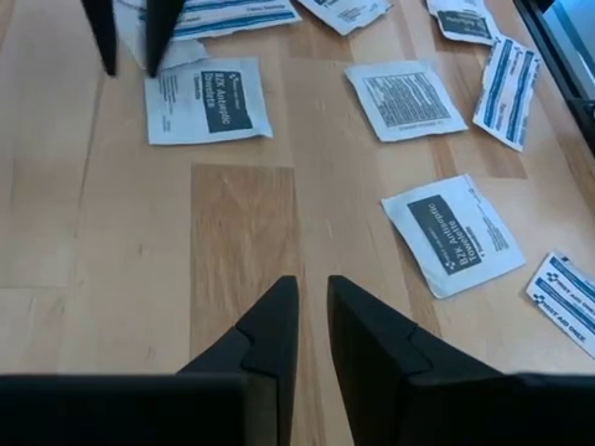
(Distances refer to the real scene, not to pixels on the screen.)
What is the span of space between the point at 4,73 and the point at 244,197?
12.3cm

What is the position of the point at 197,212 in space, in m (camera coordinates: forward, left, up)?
(0.166, 0.042, 0.004)

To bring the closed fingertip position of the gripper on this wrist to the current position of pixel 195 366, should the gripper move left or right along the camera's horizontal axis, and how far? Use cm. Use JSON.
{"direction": "left", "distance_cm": 2.0}

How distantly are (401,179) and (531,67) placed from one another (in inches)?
5.59

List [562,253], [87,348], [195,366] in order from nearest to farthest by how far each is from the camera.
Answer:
[195,366], [87,348], [562,253]

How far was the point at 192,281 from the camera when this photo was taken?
6.01 inches

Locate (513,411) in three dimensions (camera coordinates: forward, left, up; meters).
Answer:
(0.037, -0.020, -0.017)

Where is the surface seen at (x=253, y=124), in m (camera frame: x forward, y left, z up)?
(0.194, 0.022, 0.048)

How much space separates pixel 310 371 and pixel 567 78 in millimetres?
262

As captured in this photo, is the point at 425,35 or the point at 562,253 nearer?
the point at 562,253

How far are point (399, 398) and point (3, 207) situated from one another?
159 mm

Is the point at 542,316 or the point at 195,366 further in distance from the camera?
the point at 542,316

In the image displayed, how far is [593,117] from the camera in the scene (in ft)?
0.80

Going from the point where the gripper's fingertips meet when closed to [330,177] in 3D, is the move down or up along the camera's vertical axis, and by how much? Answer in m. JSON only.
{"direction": "up", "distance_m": 0.041}

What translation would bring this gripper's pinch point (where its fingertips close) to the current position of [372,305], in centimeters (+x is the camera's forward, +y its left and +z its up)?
(-2.3, -1.1, 0.2)

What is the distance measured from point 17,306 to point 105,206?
4.8cm

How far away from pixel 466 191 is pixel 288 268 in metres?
0.10

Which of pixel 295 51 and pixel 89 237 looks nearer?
pixel 89 237

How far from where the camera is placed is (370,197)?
191mm

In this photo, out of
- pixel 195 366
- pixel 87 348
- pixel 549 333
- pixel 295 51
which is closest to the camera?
pixel 195 366

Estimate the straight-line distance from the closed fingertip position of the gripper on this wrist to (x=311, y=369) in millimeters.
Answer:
52

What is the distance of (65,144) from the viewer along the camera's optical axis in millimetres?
166

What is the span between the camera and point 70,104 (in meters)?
0.17

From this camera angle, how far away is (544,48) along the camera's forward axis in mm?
284

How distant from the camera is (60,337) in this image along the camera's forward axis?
0.436ft

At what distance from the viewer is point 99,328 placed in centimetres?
13.7

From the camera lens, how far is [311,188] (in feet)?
0.61
